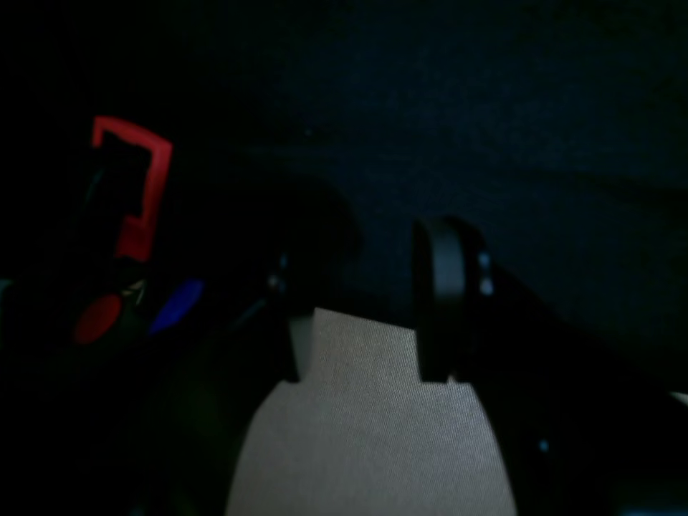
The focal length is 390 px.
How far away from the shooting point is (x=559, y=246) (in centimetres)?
13.3

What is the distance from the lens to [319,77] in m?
0.139

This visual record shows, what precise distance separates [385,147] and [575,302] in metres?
0.091

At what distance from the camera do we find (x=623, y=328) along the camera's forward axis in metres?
0.136

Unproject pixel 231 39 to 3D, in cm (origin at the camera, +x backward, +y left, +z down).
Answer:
(-14.3, 4.0, -7.8)

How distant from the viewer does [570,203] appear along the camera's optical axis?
127 mm

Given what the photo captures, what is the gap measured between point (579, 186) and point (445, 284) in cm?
7.9

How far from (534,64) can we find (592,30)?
0.057ft

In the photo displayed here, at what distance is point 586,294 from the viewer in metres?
0.136

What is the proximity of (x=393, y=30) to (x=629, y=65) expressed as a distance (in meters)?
0.073

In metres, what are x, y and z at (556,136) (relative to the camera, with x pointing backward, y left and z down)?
(-0.122, -0.069, -0.040)

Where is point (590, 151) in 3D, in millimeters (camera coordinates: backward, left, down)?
(-120, -80, -35)

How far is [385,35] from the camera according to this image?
0.418ft

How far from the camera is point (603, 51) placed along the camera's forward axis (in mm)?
110

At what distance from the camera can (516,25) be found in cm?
11.5

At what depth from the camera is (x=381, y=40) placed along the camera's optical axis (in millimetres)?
128

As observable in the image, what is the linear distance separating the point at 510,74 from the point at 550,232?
0.180ft

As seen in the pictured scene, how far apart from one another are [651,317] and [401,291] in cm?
9.1
